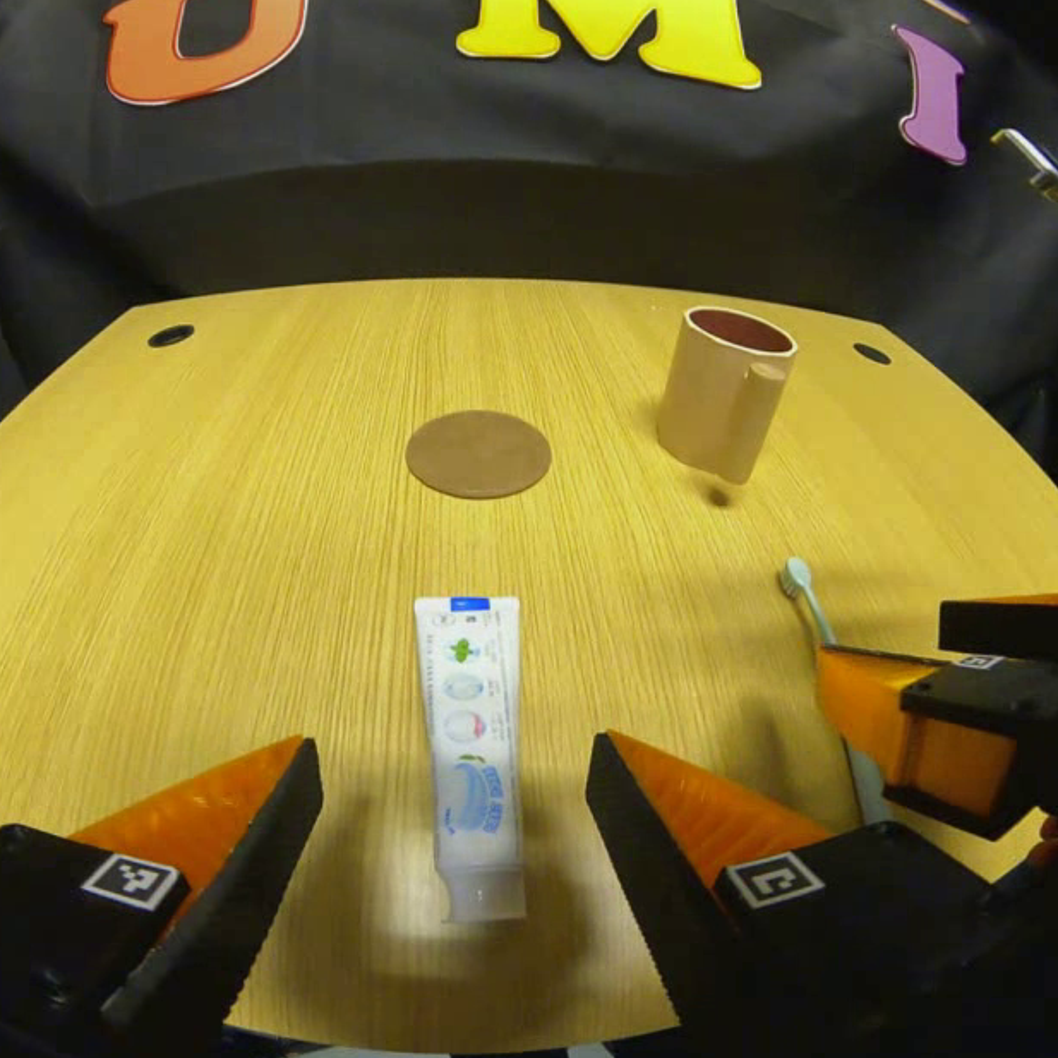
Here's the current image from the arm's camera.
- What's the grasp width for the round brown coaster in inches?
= 3.3
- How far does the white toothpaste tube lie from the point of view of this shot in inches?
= 6.6
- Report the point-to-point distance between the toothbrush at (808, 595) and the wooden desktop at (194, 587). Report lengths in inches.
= 11.7
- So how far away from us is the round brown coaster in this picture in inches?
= 12.1
